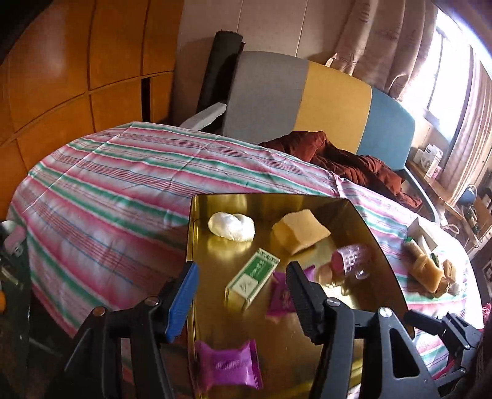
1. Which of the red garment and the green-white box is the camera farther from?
red garment
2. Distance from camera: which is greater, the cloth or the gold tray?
cloth
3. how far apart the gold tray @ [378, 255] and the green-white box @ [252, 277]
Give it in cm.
20.0
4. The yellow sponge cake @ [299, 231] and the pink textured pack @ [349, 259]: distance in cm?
8.6
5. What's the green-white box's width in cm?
3.1
